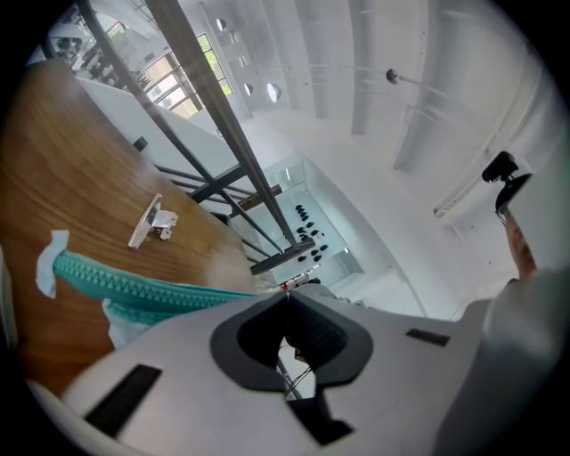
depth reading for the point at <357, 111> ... 2.4 m
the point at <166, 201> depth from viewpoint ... 0.3 m
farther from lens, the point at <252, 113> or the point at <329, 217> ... the point at <252, 113>
